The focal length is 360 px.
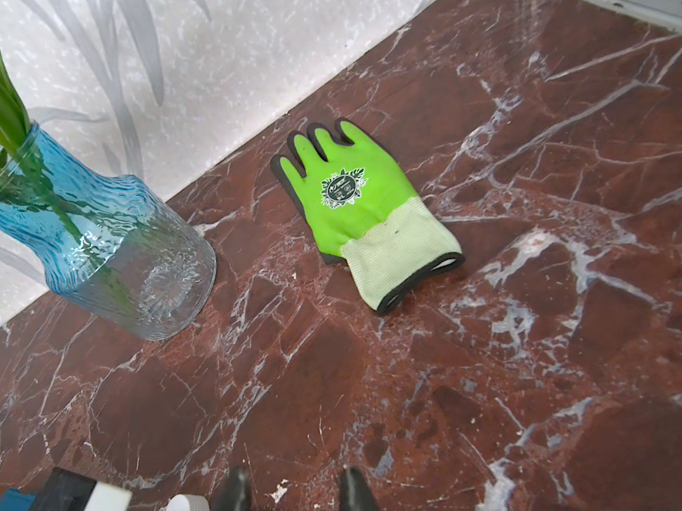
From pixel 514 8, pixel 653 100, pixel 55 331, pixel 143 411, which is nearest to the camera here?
pixel 653 100

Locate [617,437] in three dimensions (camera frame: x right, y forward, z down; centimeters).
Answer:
(13.9, 20.4, 8.7)

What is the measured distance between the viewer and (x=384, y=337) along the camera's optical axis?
276mm

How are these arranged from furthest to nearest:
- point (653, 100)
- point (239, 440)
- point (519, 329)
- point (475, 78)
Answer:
point (475, 78), point (653, 100), point (239, 440), point (519, 329)

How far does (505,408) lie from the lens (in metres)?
0.226

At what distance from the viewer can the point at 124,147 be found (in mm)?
475

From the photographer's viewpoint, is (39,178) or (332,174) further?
(332,174)

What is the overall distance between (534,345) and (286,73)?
42.8cm

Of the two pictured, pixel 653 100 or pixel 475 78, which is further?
pixel 475 78

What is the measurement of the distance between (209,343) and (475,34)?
15.84 inches

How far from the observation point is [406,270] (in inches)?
11.14

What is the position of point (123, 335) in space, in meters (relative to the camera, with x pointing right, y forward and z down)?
(-0.254, 0.392, 0.087)

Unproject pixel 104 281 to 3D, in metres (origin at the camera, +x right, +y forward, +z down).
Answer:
(-0.204, 0.289, 0.021)

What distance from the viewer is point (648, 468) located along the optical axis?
0.194 meters

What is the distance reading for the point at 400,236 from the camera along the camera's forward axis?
307 millimetres

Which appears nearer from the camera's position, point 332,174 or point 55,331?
point 332,174

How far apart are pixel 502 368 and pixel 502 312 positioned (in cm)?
3.6

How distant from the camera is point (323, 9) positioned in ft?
1.547

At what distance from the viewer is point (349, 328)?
0.291 meters

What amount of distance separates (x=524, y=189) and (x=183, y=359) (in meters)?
0.326

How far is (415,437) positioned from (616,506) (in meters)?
0.096

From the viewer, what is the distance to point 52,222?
0.266 m

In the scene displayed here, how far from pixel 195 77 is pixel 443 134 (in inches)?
12.55
